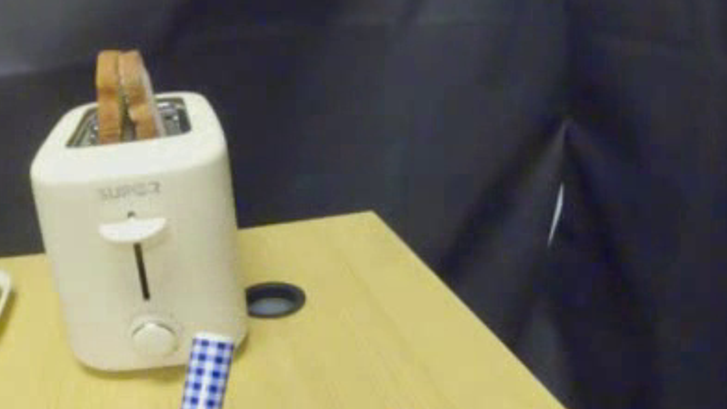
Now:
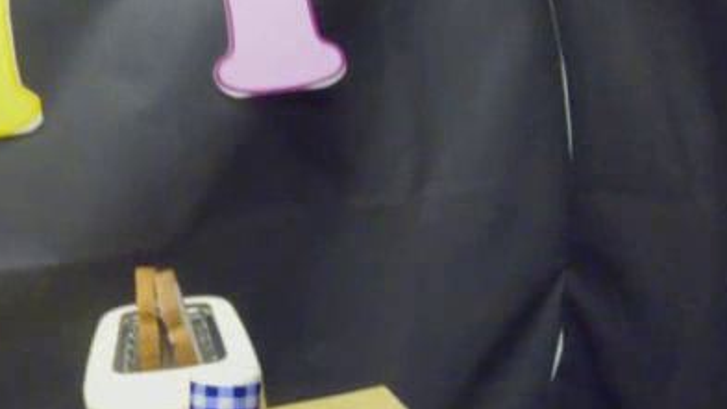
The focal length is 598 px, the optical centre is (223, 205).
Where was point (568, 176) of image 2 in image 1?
[570, 21]
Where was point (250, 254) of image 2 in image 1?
[234, 68]
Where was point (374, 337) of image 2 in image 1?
[364, 161]
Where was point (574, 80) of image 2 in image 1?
out of view
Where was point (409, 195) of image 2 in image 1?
[402, 19]
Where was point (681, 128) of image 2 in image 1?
out of view
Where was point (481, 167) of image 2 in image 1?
out of view
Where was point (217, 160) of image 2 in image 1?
out of view
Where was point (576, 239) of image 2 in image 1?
[577, 86]
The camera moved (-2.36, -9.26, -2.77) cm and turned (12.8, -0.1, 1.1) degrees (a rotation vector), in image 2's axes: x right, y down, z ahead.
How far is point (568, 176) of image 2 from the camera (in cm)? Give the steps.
Same point in image 1: (570, 21)
Lens distortion: too large to triangulate
Depth ≈ 75.5 cm
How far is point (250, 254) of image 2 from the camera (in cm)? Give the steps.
Same point in image 1: (234, 68)
Lens distortion: too large to triangulate
Depth ≈ 71.4 cm
